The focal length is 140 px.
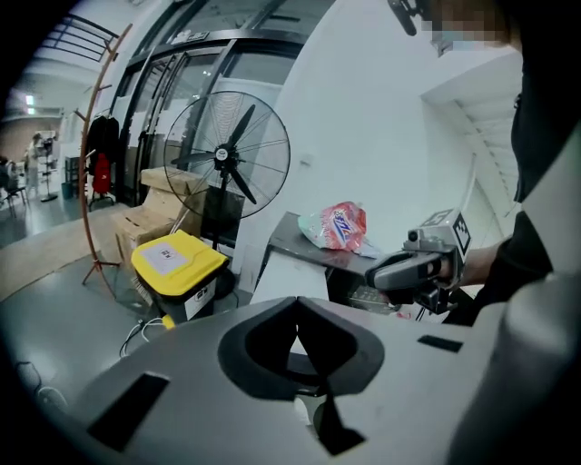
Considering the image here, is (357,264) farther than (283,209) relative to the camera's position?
No

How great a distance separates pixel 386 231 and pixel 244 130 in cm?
140.7

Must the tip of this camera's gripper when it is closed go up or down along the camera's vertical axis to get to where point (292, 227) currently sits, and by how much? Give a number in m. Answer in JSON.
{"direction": "up", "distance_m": 0.073}

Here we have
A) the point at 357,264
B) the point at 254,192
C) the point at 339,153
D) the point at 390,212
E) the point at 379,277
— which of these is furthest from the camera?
the point at 390,212

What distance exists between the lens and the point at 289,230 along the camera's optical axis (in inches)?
21.82

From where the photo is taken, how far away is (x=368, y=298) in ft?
1.37

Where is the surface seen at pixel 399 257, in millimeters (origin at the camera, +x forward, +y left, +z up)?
(193, -177, -43)

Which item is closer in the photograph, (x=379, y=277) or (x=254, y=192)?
(x=379, y=277)

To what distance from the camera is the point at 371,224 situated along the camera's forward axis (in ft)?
3.78

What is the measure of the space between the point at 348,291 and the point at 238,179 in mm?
811

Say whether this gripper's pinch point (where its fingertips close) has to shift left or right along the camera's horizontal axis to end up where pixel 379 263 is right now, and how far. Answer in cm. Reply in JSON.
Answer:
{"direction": "right", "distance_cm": 12.0}

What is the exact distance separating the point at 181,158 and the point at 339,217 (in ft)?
3.12

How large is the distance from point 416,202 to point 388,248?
550 millimetres

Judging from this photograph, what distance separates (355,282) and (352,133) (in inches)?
43.76

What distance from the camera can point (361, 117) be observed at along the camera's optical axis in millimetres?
856

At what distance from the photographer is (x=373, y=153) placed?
95.4 centimetres

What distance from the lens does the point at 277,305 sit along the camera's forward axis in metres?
0.09

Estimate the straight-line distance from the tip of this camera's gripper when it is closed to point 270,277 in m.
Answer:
0.24

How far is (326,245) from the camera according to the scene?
47.9 cm

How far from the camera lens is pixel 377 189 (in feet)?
3.45

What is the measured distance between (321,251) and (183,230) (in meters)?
1.18

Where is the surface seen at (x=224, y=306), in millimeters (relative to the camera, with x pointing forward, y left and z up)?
(956, 559, -603)

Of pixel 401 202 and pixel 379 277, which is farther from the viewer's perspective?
pixel 401 202

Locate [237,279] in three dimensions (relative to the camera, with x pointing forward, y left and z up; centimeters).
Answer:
(127.3, 56.6, -47.6)

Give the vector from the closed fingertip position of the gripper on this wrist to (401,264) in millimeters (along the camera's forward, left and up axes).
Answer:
(40, -133, 10)

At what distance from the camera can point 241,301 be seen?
105.8cm

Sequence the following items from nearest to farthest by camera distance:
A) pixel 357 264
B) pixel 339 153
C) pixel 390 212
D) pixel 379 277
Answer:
pixel 379 277 → pixel 357 264 → pixel 339 153 → pixel 390 212
